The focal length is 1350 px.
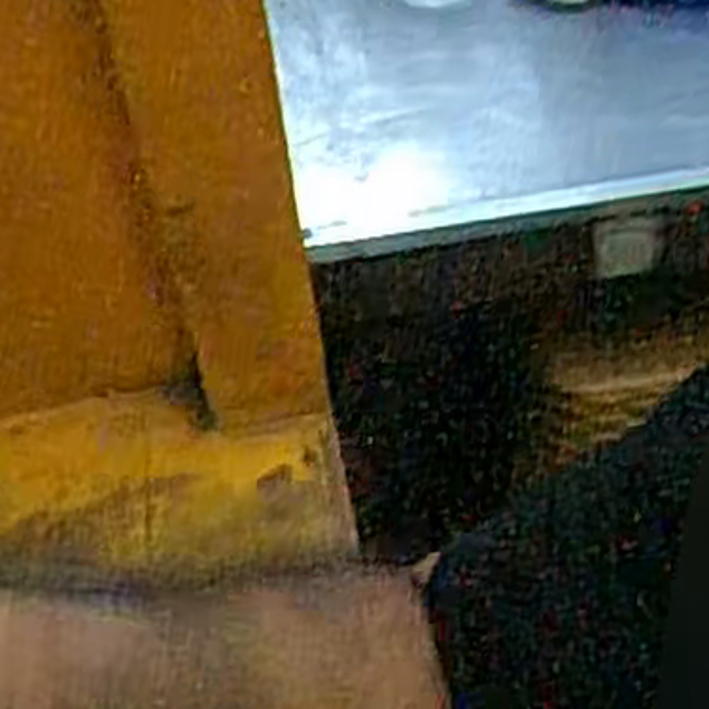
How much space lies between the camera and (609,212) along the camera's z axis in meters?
0.706

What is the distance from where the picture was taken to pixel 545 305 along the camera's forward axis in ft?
2.475

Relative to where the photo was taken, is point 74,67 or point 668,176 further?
point 668,176

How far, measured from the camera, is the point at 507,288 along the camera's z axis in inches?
29.05

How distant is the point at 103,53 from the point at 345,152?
0.231 m

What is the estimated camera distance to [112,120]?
0.570 metres

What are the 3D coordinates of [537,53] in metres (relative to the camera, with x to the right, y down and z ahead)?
(0.104, -0.169, 0.772)

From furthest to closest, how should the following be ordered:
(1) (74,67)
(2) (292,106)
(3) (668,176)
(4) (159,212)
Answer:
(2) (292,106)
(3) (668,176)
(4) (159,212)
(1) (74,67)

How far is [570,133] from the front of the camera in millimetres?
721

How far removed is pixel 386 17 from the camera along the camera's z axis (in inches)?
31.63

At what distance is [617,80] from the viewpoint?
74.7 cm

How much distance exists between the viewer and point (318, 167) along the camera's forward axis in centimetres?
73.2

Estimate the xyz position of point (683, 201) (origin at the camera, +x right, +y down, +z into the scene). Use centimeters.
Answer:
(17.5, -8.1, 71.8)

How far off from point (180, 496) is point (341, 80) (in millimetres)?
311

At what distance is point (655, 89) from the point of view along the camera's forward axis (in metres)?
0.741

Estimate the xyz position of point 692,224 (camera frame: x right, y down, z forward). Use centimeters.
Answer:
(18.4, -7.1, 73.2)

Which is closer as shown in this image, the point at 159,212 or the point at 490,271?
the point at 159,212

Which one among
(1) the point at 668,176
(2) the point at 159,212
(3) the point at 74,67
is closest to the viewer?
(3) the point at 74,67

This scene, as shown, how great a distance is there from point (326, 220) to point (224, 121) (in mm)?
114

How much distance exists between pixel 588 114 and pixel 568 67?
43 millimetres

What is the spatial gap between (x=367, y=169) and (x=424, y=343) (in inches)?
3.97

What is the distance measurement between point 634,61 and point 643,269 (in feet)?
0.378

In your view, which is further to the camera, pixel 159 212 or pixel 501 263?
pixel 501 263
